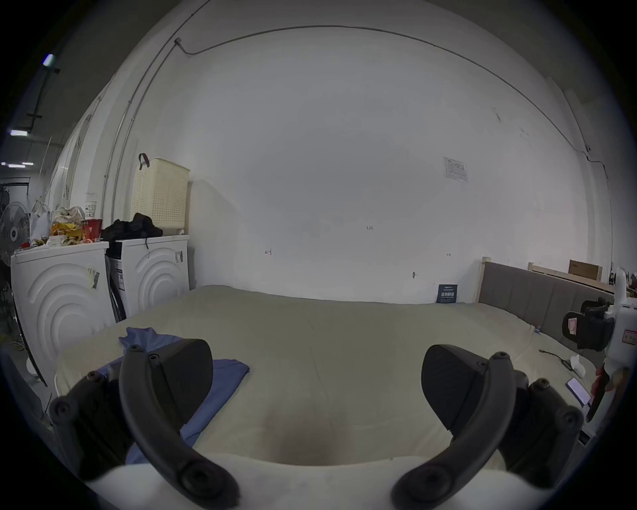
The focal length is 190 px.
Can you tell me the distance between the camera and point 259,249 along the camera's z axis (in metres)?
1.208

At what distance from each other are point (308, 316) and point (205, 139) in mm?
1528

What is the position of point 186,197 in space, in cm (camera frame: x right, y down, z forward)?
(-105.2, -46.2, 120.8)

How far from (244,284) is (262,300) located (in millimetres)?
299

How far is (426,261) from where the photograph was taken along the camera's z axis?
114.2 cm

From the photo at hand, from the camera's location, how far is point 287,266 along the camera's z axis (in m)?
1.205

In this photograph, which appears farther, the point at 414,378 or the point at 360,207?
the point at 360,207

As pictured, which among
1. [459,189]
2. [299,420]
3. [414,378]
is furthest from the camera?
[459,189]

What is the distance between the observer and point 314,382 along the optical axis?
435mm

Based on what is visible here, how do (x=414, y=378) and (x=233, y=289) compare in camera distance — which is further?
(x=233, y=289)

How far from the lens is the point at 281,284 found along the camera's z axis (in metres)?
1.218

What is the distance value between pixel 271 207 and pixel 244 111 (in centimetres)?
84.7

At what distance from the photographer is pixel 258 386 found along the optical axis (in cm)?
39.4

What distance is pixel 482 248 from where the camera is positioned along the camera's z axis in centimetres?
109.2

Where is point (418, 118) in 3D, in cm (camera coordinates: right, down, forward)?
(74.3, -102.5, 103.1)

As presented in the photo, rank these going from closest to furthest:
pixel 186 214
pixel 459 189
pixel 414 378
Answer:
pixel 414 378 → pixel 459 189 → pixel 186 214

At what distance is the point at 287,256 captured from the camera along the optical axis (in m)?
1.199

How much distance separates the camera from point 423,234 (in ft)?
3.698

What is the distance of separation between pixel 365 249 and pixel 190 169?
147.7 centimetres

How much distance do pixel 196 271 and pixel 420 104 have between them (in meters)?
2.187

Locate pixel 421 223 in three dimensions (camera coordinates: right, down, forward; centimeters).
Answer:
(68.3, -21.7, 112.0)

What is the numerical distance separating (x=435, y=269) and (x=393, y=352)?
823 mm

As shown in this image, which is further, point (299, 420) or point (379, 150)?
point (379, 150)
